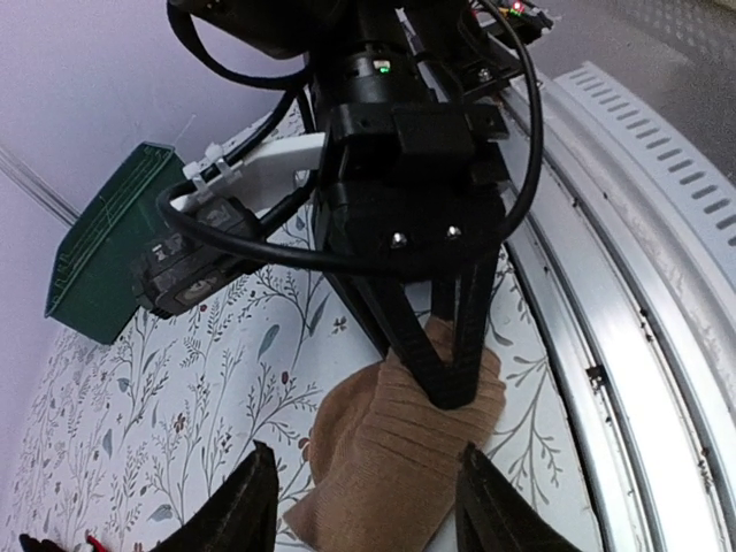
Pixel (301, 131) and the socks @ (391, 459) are 38 cm apart.
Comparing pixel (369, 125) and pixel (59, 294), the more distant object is pixel (59, 294).
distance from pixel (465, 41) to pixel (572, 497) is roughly 34 cm
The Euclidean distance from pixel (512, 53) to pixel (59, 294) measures 56 cm.
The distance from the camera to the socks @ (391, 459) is 12 cm.
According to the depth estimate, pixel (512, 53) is 29 cm from the camera.
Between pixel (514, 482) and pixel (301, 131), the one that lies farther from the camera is pixel (301, 131).
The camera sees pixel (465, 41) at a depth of 29 cm.
